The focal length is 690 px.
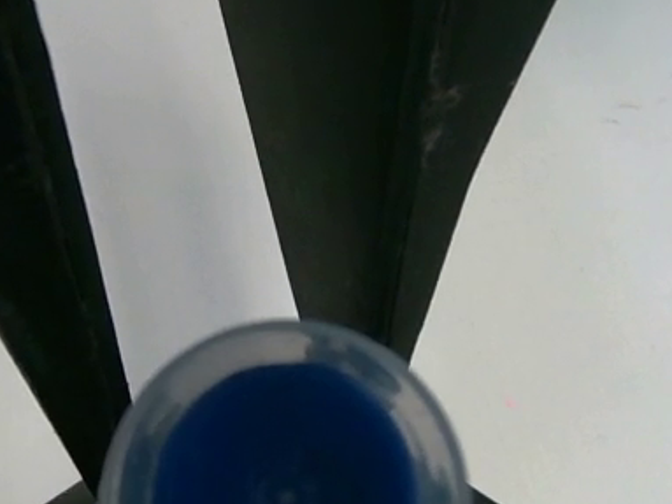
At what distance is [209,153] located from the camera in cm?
41.2

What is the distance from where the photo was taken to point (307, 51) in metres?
0.081

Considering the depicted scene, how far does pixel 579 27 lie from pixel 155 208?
292mm

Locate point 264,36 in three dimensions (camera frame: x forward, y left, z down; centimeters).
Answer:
(9.2, 1.0, -2.8)

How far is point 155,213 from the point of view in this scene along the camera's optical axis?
390 mm

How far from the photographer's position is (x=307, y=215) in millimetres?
93

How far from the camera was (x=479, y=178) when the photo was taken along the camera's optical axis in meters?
0.405

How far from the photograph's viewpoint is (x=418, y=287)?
0.081 metres

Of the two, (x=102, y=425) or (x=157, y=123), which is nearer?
(x=102, y=425)

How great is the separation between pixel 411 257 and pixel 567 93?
0.395m

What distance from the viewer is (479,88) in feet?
0.218

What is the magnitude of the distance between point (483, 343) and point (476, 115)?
0.980ft

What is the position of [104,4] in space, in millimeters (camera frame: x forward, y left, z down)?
(475, 159, -169)

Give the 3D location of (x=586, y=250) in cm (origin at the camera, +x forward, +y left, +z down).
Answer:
(38.3, -13.4, 0.0)

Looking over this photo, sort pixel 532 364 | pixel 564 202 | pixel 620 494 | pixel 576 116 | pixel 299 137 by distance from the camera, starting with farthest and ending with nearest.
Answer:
pixel 576 116, pixel 564 202, pixel 532 364, pixel 620 494, pixel 299 137

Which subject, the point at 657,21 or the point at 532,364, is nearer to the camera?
the point at 532,364

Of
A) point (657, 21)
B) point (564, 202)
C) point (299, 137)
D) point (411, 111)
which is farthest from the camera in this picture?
point (657, 21)

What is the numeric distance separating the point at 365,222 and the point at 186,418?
0.030 m

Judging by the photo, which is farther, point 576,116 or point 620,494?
point 576,116

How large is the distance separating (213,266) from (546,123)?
8.42 inches

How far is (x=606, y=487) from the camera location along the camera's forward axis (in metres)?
0.320

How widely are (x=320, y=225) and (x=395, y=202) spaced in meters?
0.019

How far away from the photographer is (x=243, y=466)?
66 millimetres
